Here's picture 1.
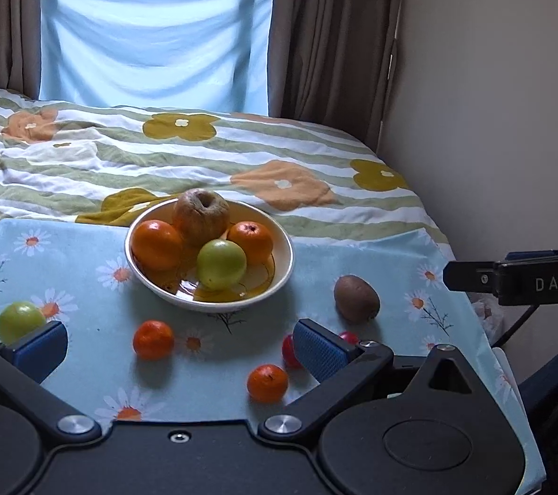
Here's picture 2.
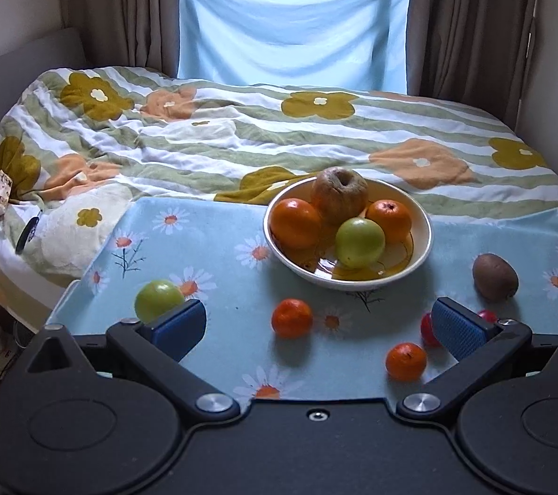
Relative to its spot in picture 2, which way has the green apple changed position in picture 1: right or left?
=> left
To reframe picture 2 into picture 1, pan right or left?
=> right
